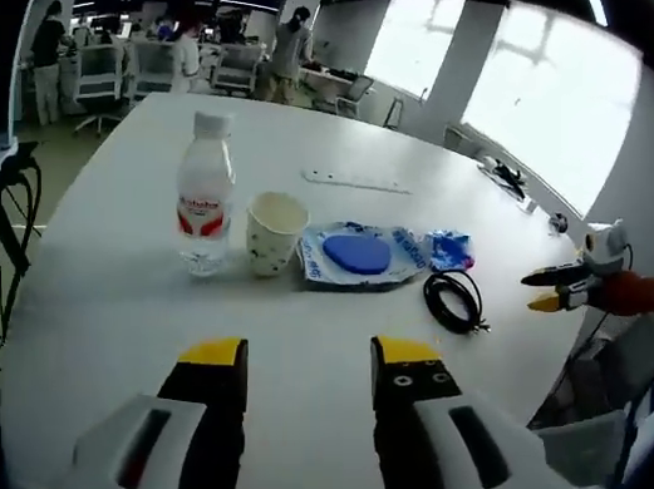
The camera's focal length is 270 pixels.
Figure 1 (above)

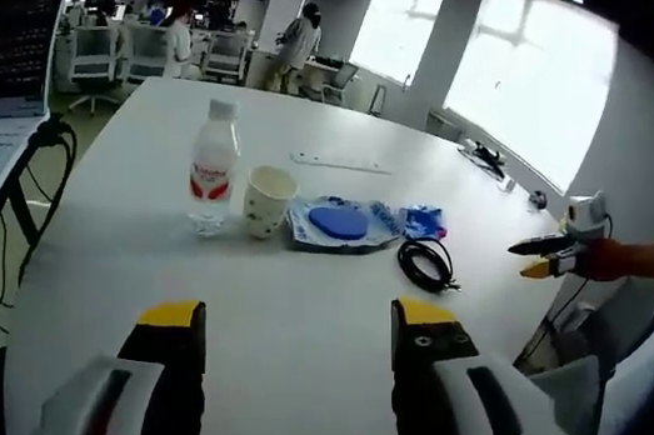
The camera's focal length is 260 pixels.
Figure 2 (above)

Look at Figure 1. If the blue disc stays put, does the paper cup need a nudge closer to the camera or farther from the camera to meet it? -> Farther.
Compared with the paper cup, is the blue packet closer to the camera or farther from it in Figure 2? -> Farther.
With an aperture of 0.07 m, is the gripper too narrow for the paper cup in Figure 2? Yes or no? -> No.
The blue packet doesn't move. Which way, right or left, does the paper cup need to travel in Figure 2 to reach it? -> Right.
